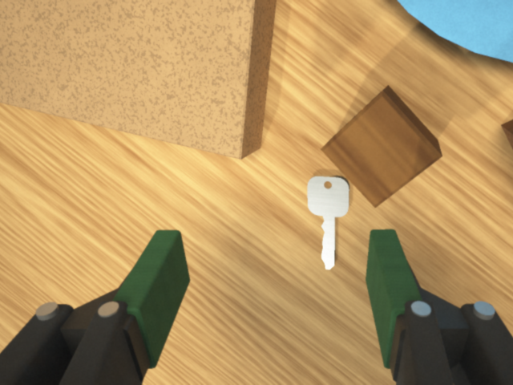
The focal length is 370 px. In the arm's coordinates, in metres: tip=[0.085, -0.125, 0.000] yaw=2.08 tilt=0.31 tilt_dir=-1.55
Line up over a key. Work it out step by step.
Key: pixel (329, 208)
Going straight down, the gripper lands at: (320, 193)
Offset right in the image: about 0.005 m
Offset up in the image: about -0.007 m
Image right, in the arm's axes = (cos(yaw), sin(yaw)) = (cos(2.08), sin(2.08)) = (-0.487, 0.873)
Image up, in the arm's axes = (-sin(yaw), cos(yaw)) = (-0.873, -0.487)
Move = offset right * image right + offset up * image up = 0.005 * (-0.487, 0.873) + (-0.007) * (-0.873, -0.487) = (0.004, 0.008) m
Goal = tip + move = (0.085, -0.125) + (0.004, 0.008) = (0.089, -0.117) m
Length of the move = sqrt(0.004^2 + 0.008^2) = 0.009 m
Lined up before the move (within 0.02 m)? 0.009 < 0.02, so yes
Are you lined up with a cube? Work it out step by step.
Cube: pixel (382, 147)
Going straight down, the gripper lands at: (320, 193)
Offset right in the image: about 0.031 m
Offset up in the image: about 0.032 m
Image right, in the arm's axes = (cos(yaw), sin(yaw)) = (cos(2.08), sin(2.08)) = (-0.487, 0.873)
Image up, in the arm's axes = (-sin(yaw), cos(yaw)) = (-0.873, -0.487)
Move = offset right * image right + offset up * image up = 0.031 * (-0.487, 0.873) + 0.032 * (-0.873, -0.487) = (-0.043, 0.011) m
Goal = tip + move = (0.085, -0.125) + (-0.043, 0.011) = (0.042, -0.114) m
Length of the move = sqrt((-0.043)^2 + 0.011^2) = 0.044 m
Lined up (within 0.02 m)? 0.044 >= 0.02, so no
